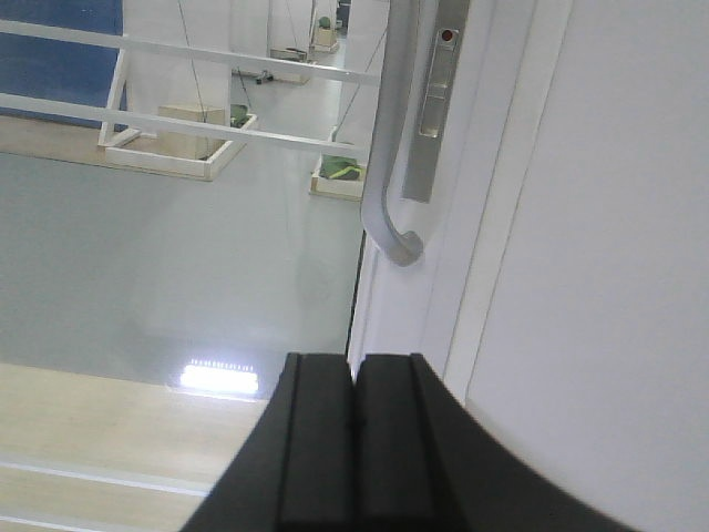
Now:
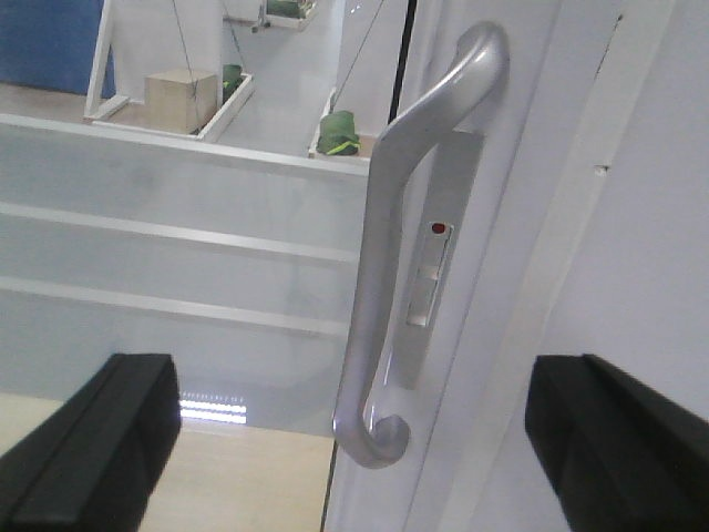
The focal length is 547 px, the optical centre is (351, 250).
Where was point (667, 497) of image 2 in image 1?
on the gripper
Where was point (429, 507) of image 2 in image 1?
[439, 337]
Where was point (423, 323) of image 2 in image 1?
[434, 134]
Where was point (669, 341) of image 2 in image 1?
[637, 142]
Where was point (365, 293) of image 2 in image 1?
[389, 75]
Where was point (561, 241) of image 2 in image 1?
[544, 51]
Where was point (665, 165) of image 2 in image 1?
out of view
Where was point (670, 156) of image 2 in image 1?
out of view
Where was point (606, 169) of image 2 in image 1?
out of view
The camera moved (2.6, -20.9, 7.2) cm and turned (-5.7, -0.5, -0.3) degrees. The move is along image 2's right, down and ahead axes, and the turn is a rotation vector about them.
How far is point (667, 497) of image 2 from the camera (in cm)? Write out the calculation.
Same point in image 1: it moves with the camera, so can't triangulate
Estimated depth ≈ 7.9 cm
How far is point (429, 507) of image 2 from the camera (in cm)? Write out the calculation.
Same point in image 1: (439, 337)
Lens distortion: small
Corrected for the turn = (439, 337) rotated by (5.7, 0.5, 0.3) degrees = (443, 282)
Parallax in y = 282 − 507 = -225 px
Pixels from centre = 282 − 250 = 32 px
Depth = (focal length × move down − pixels from centre × move ahead) / parallax = (547 × (-20.9) − 32 × 7.2) / (-225) = (-11432.3 − 230.4) / (-225) = -11662.7 / (-225) = 51.8 cm
